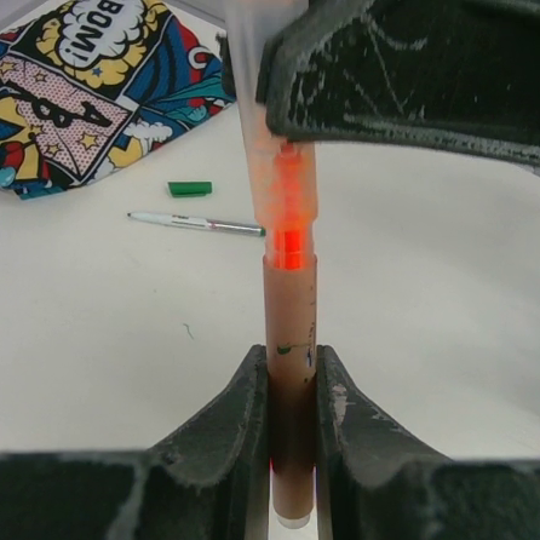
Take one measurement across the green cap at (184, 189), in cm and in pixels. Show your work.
Physical span ≈ 4.0 cm
Opposite edges: (168, 189), (211, 189)
Apparent span = 211 − 168 = 43 px
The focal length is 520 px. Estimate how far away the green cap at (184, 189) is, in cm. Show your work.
Distance from the camera = focal length × physical span ÷ apparent span = 520 × 4.0 ÷ 43 = 48.4 cm
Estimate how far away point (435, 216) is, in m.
0.541
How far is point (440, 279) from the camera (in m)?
0.502
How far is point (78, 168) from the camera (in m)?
0.478
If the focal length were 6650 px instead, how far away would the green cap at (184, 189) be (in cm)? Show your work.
Distance from the camera = focal length × physical span ÷ apparent span = 6650 × 4.0 ÷ 43 = 618.6 cm
